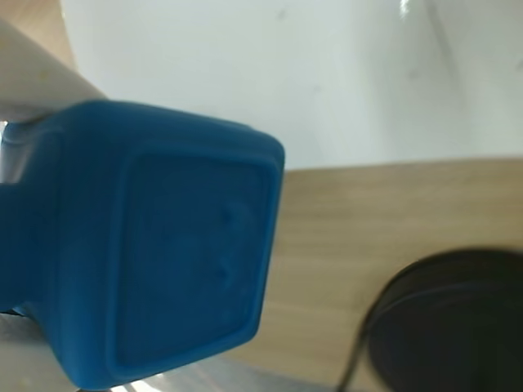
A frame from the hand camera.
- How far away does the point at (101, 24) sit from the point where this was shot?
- About 244 mm.
